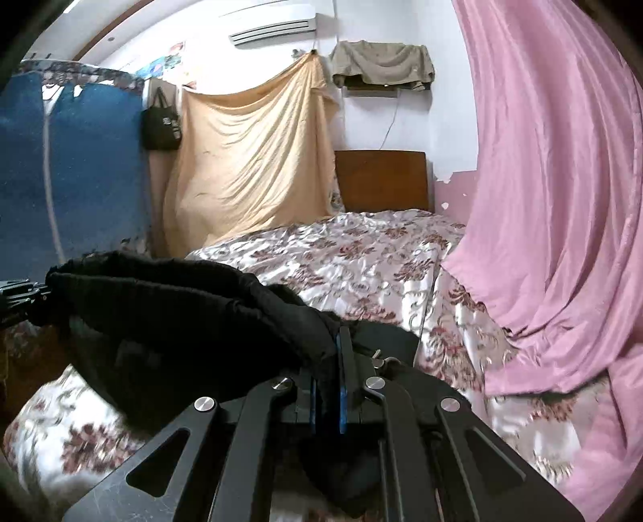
[INFO] the point at <233, 87>/the point at <451, 370> farther from lens: The point at <233, 87>.
[INFO] depth of the point at <118, 243>: 0.940 metres.
[INFO] range to the point at <387, 84>: 1.441 metres.
